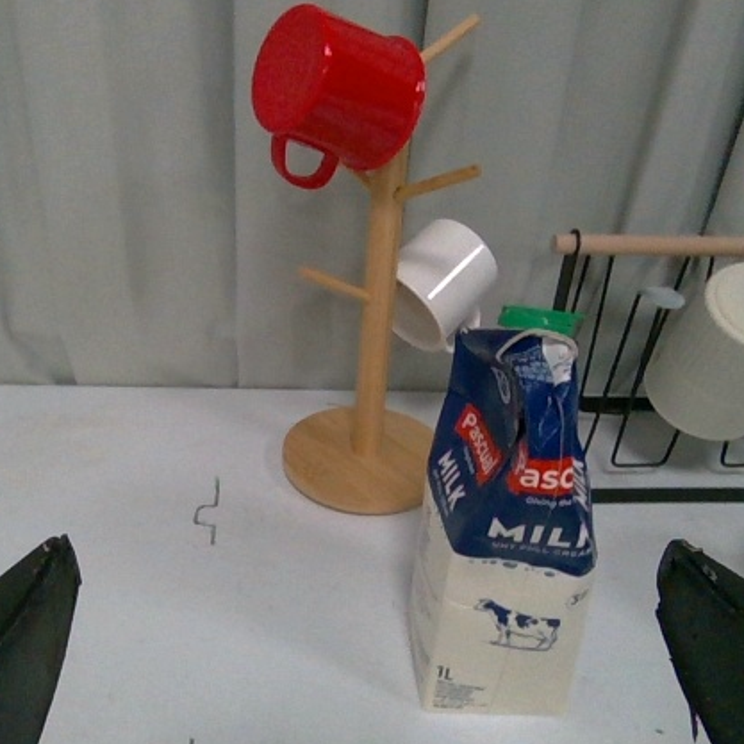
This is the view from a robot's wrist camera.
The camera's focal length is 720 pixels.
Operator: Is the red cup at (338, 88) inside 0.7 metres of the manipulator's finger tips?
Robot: yes
